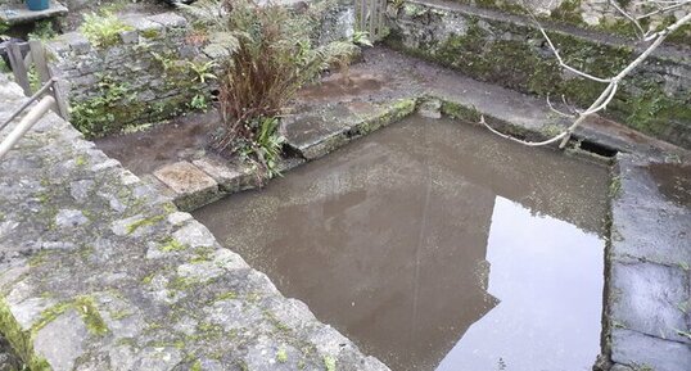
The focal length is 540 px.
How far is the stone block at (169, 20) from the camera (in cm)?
519.7
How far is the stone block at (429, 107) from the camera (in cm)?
607.8
